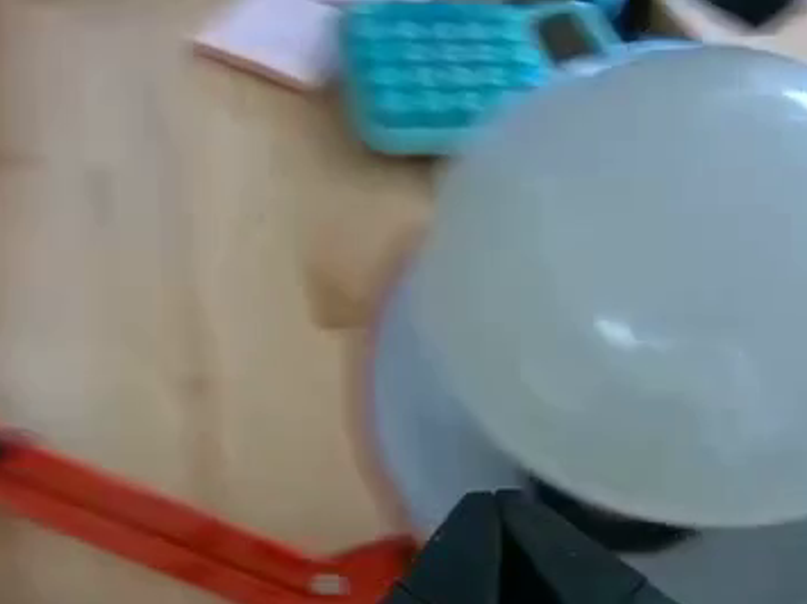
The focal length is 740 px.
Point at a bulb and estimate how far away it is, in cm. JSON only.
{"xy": [699, 280], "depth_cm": 10.9}
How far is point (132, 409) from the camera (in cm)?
26.8
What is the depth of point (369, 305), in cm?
31.4
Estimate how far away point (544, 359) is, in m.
0.112
